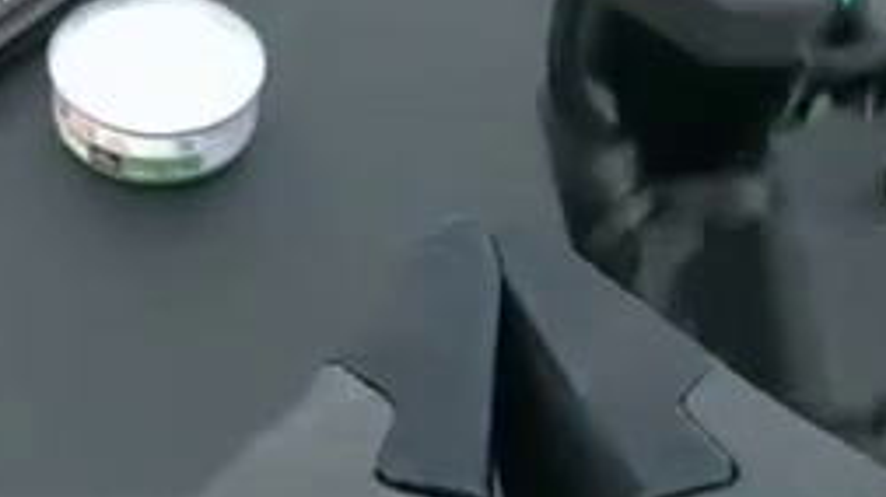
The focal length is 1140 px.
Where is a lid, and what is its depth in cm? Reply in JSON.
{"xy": [152, 50], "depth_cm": 46.6}
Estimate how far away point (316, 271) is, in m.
0.44
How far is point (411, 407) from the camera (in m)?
0.07
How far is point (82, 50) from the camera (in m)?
0.46
